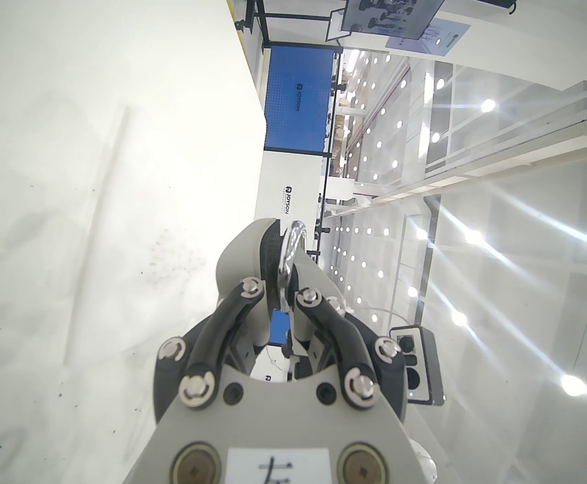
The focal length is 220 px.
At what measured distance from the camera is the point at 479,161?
4.53 m

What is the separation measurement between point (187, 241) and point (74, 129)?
180 mm

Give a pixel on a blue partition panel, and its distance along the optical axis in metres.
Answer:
(297, 103), 2.994 metres

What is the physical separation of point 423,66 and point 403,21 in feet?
15.12

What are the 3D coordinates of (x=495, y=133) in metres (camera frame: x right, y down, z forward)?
(4.336, -2.242, 4.190)

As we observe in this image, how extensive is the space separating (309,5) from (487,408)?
8.18m

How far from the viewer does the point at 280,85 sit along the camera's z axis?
117.03 inches

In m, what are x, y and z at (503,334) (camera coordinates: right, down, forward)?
(4.734, 2.004, 4.404)

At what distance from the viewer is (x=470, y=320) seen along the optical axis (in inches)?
195.12

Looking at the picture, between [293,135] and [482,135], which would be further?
[482,135]

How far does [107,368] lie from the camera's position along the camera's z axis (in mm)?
181

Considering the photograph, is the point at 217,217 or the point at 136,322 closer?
the point at 136,322

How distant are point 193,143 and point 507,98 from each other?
21.167 ft

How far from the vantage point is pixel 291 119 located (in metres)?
3.04

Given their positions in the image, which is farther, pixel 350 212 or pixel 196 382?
pixel 350 212

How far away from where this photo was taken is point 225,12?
27.6 centimetres

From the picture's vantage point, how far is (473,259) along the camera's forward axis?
194.21 inches

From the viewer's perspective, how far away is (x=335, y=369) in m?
0.07
